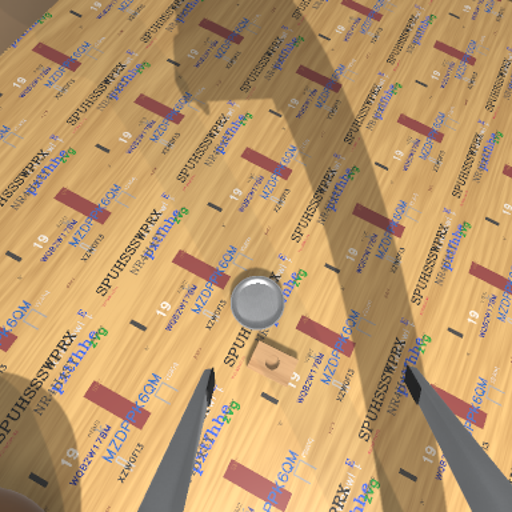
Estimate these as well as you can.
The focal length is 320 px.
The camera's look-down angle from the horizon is 74°.
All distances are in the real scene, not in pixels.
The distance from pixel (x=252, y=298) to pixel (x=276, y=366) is 9.9 cm.
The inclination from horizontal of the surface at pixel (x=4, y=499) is 80°.
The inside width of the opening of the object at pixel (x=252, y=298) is 7.3 cm.
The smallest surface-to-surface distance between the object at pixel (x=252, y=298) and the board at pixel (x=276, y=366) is 1.3 cm.
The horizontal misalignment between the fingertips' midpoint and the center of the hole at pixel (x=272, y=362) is 0.5 cm.
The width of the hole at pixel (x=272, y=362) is 1.9 cm.
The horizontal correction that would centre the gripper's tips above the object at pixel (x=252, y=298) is 7.9 cm.
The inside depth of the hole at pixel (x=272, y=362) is 0.6 cm.
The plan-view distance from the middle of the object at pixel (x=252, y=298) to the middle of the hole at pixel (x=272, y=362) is 8.3 cm.
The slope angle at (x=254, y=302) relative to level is 0°.
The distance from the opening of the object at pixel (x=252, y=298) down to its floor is 1.0 cm.
